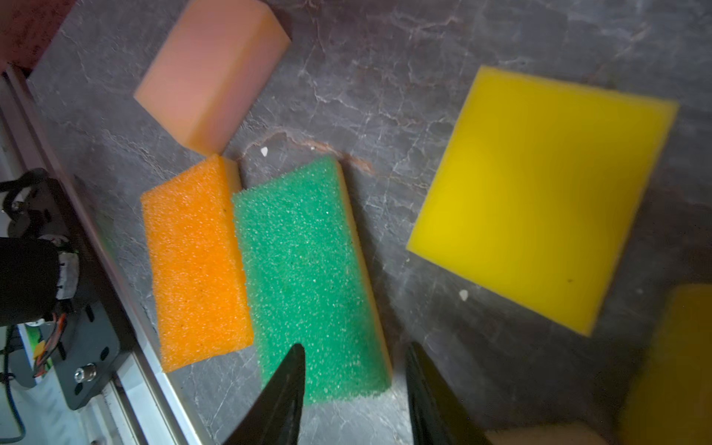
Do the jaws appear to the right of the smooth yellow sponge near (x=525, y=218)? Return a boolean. False
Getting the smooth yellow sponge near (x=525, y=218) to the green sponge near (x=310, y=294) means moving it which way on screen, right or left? Left.
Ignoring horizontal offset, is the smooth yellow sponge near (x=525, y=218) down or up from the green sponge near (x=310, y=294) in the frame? Up.
